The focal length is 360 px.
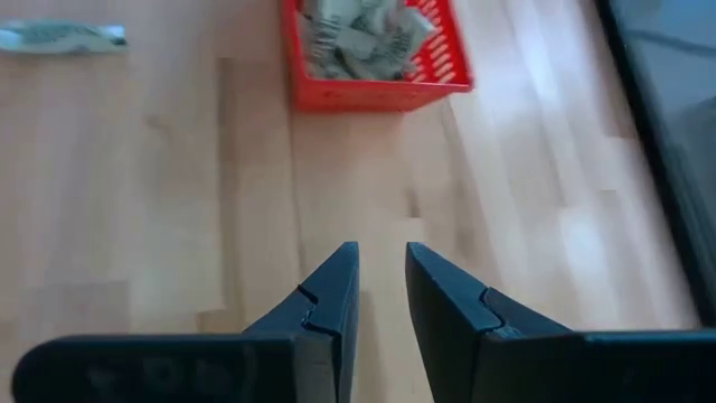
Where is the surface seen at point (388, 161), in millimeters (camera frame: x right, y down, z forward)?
(22, -27, 252)

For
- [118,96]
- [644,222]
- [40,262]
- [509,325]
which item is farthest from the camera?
[644,222]

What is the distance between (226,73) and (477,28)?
0.23 metres

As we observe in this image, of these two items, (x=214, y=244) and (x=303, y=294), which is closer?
(x=303, y=294)

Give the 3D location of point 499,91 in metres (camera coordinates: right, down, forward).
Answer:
(0.123, -0.094, 0.312)

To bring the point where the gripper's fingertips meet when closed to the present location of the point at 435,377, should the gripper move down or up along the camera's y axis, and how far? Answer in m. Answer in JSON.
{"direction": "down", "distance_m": 0.022}

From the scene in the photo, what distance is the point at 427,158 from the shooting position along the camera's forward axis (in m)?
0.27

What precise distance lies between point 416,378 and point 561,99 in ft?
0.93

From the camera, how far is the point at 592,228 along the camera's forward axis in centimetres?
31.0

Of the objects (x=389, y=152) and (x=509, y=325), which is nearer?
(x=509, y=325)

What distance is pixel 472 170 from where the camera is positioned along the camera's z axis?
0.911 ft

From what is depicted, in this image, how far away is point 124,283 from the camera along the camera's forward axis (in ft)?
0.58

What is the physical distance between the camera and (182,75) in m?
0.22

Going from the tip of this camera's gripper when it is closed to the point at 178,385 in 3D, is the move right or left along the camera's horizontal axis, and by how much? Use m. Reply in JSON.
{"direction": "left", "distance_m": 0.028}

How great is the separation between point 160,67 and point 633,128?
1.413 ft

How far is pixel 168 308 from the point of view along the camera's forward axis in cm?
18.1

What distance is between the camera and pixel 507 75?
1.055ft

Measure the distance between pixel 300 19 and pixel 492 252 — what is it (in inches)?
8.34

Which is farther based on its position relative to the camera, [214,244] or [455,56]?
[455,56]

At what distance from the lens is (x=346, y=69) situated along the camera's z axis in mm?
233

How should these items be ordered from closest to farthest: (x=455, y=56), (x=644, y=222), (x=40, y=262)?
1. (x=40, y=262)
2. (x=455, y=56)
3. (x=644, y=222)

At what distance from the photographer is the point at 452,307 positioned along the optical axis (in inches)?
2.87

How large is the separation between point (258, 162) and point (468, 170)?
0.15 m

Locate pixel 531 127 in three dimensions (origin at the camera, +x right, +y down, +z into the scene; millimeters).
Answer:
(153, -64, 315)

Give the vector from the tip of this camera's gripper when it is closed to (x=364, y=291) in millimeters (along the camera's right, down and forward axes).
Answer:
(-6, 36, 112)

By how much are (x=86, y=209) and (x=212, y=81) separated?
10.0 centimetres

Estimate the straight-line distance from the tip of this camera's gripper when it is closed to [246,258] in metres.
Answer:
0.12
